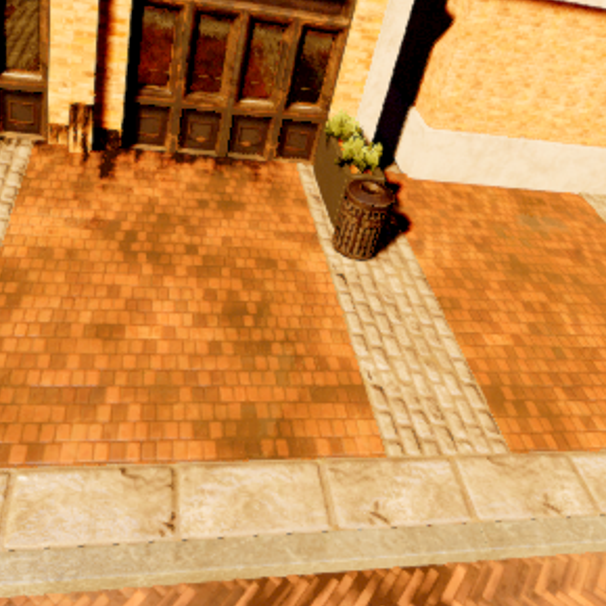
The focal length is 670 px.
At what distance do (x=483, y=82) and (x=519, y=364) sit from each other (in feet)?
14.4

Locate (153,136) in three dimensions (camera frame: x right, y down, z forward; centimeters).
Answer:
(-216, -246, 945)

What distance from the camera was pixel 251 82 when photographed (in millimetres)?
9209

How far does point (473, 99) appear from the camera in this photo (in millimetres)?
9742

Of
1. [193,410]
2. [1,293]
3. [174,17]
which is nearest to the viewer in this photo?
[193,410]

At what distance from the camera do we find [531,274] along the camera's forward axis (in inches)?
359

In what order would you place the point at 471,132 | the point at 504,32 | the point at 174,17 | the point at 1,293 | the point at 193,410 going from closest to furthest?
the point at 193,410
the point at 1,293
the point at 174,17
the point at 504,32
the point at 471,132

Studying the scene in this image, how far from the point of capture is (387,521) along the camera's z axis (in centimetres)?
594

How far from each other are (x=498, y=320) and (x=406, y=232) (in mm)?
1807

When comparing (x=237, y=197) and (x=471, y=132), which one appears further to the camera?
(x=471, y=132)

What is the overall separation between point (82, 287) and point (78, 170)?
2304 mm

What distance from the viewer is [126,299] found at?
7.20m

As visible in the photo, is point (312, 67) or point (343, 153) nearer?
point (343, 153)

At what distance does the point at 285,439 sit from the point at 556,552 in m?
2.50

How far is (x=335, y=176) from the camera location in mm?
8777

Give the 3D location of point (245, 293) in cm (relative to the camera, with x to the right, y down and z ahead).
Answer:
(-64, -17, 764)

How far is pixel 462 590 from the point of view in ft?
19.1

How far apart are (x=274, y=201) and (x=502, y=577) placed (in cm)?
523

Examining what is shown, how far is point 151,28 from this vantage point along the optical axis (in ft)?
27.7

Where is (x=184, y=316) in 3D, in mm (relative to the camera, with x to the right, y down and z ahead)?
(-1234, 74, 7190)

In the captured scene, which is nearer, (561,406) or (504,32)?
(561,406)

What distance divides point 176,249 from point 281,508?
3396 millimetres

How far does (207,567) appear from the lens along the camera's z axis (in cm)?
535
